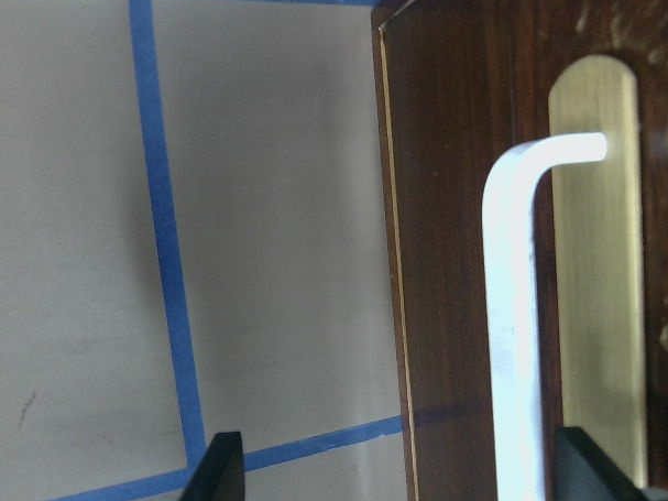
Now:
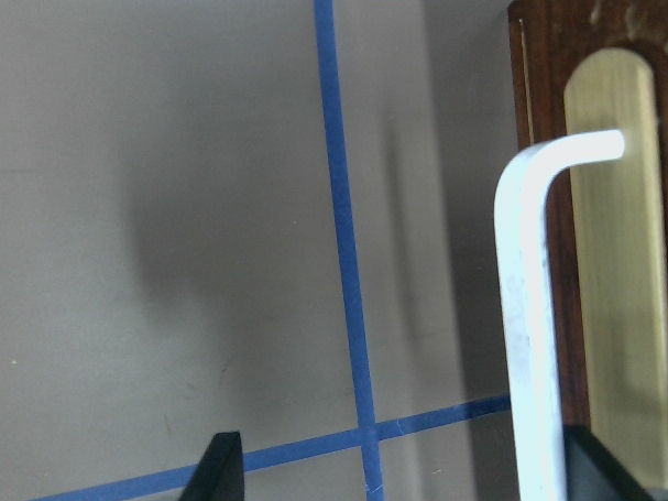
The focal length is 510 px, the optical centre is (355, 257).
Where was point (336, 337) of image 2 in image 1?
[159, 371]
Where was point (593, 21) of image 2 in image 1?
moved
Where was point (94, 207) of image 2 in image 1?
out of view
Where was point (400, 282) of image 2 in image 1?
[235, 310]
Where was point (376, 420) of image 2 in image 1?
hidden
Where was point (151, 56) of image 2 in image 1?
out of view
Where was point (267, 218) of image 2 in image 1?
[75, 243]
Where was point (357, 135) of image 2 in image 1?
[182, 152]
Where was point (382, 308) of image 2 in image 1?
[214, 339]
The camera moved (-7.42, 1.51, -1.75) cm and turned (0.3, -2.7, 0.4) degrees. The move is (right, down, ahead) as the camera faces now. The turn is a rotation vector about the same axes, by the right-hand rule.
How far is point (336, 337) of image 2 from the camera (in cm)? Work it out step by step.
In image 1: (159, 371)
Lens distortion: small
Without the rotation = (159, 371) rotated by (-0.3, 2.7, -0.4) degrees = (187, 373)
Shift in x = 187 - 336 = -149 px
Pixels from centre = 187 - 355 = -168 px
Depth = (focal length * move right - pixels from centre * move ahead) / shift = (510 * (-7.42) - (-168) * (-1.75)) / (-149) = (-3784.2 - 294) / (-149) = -4078.2 / (-149) = 27.4 cm
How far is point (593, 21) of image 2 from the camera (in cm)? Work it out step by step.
In image 1: it moved, so can't triangulate
Depth ~ 19.3 cm
